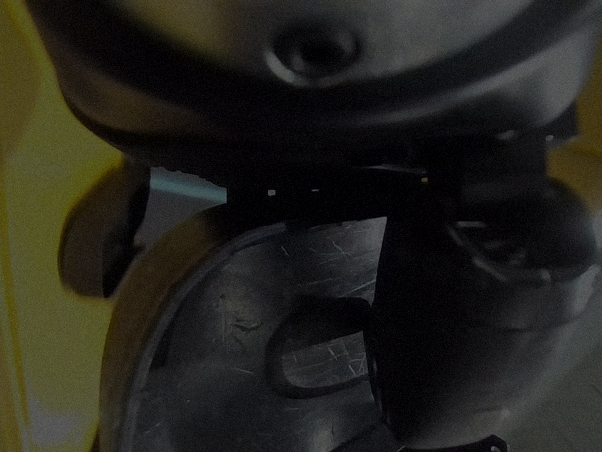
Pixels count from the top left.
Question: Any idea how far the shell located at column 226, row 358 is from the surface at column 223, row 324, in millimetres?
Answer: Close to 15 millimeters.

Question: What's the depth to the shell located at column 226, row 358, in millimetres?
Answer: It's roughly 104 millimeters from the lens.

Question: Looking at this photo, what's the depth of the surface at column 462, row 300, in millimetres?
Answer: The surface at column 462, row 300 sits about 55 millimeters away.

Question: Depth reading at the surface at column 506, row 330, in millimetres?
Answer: It's roughly 54 millimeters from the lens.

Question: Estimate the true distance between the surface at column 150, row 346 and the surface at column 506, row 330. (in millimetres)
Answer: approx 93 millimeters

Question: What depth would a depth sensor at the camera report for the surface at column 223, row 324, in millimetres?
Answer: Maybe 99 millimeters.

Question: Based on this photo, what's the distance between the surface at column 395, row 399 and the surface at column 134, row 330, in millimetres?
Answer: That's roughly 81 millimeters.

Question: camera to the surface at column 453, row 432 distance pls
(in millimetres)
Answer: Looks like 74 millimeters.

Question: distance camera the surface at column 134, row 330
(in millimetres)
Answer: I'd estimate 87 millimeters.

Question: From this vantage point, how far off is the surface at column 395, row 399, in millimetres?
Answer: It's 80 millimeters away.

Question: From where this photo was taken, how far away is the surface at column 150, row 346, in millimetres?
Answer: Somewhere near 85 millimeters.

